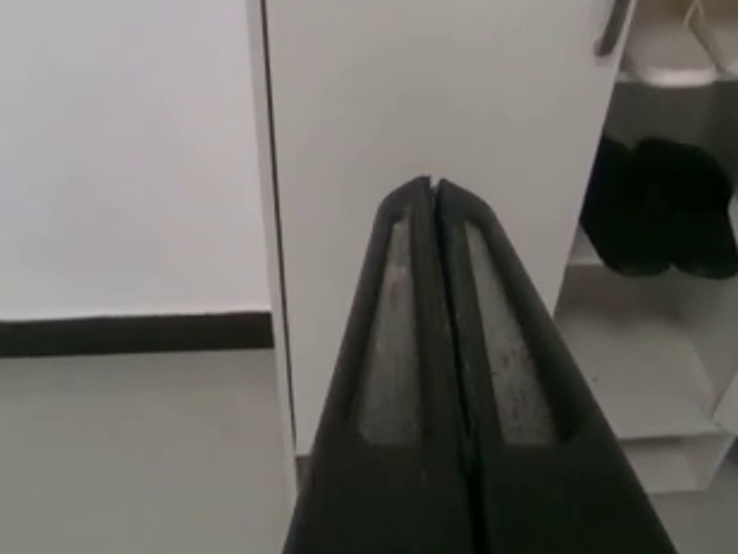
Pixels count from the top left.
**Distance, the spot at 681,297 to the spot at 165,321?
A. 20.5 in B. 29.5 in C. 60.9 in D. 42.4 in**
B

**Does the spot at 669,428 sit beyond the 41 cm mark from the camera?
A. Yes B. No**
A

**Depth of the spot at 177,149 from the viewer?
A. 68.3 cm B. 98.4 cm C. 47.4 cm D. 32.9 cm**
B

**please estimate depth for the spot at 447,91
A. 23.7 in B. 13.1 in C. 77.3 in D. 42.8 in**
A

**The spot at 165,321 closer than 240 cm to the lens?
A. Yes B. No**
A

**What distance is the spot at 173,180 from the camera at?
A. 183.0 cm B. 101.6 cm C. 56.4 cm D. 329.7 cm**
B

